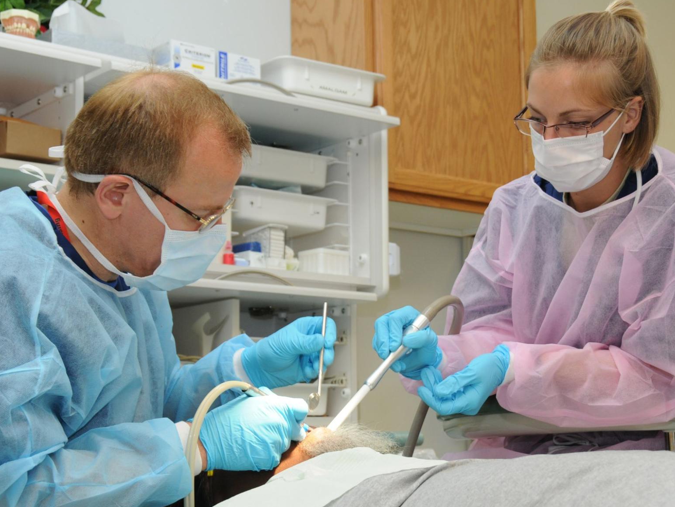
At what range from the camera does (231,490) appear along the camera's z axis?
1301 millimetres

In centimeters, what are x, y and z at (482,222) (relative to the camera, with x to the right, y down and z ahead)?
(32, -7, 185)

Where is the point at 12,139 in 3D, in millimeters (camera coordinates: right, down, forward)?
(-711, -249, 1857)

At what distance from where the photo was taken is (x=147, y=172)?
126cm

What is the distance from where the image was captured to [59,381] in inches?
43.2

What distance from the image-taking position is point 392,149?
8.58 feet

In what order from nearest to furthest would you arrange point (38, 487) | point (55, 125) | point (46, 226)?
point (38, 487)
point (46, 226)
point (55, 125)

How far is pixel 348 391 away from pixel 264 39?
3.94ft

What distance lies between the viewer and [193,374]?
1.56 meters

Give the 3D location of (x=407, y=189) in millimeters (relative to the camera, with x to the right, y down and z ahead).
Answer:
(218, -198, 2644)

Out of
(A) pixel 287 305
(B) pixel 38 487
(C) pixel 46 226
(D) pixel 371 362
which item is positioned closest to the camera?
(B) pixel 38 487

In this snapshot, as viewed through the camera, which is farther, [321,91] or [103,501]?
[321,91]

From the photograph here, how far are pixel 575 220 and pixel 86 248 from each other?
913 mm

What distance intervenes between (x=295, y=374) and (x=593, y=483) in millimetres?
792

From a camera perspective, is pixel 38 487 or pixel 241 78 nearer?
pixel 38 487

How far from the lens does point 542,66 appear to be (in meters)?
1.57

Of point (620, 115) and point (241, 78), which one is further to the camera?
point (241, 78)

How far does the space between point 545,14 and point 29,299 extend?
9.17 ft

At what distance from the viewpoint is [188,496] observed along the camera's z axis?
1.19 metres

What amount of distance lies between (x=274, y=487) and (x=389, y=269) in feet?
5.27

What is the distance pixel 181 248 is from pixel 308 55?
162 cm

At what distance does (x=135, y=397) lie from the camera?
131 centimetres

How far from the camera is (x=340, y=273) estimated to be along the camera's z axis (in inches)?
96.3
